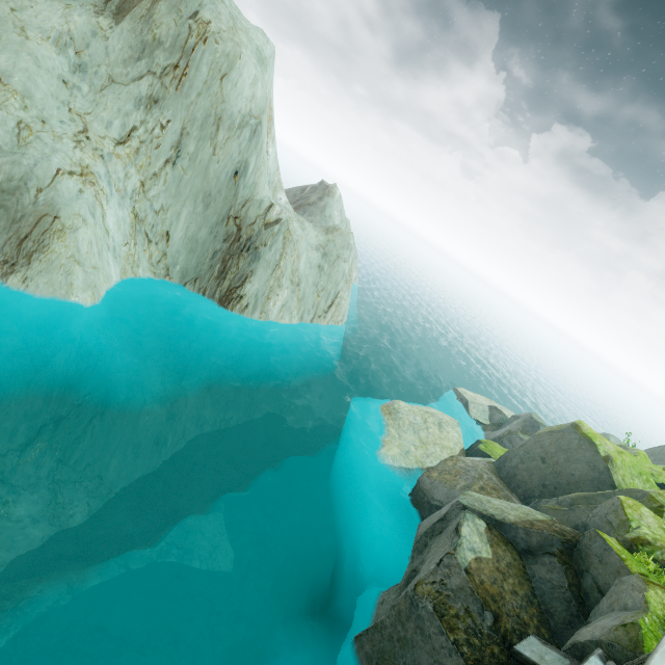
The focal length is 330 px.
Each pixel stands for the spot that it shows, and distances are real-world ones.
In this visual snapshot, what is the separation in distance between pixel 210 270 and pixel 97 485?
12600mm

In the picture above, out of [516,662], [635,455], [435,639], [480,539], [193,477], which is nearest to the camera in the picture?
[516,662]

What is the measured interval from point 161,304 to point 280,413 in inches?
433

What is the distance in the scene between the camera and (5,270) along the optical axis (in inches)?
504

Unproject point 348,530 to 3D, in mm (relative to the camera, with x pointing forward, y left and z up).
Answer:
(15250, -739, -9079)

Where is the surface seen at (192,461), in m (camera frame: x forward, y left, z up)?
(20.09, 8.45, -7.82)

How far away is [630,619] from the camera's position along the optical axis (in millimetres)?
6371

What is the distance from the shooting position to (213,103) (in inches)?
672

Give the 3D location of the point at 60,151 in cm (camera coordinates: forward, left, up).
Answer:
(1344, 1098, 733)

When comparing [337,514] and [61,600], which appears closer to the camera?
[61,600]

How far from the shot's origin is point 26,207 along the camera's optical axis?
42.3 feet

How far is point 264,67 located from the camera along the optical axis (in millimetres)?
19219

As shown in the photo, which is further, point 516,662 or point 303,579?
point 303,579

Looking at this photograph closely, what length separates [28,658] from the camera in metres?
8.55

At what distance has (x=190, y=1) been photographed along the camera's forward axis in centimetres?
1569

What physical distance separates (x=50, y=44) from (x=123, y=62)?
2.61 m

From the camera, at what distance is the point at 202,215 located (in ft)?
61.6

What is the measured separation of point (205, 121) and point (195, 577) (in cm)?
2040

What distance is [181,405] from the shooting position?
18.8m

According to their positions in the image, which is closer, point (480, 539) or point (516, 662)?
point (516, 662)

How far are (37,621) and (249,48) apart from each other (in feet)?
82.8

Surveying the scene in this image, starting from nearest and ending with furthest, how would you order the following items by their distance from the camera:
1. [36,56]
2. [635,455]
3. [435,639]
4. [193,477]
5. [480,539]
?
[435,639] → [480,539] → [36,56] → [635,455] → [193,477]

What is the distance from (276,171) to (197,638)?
25565 mm
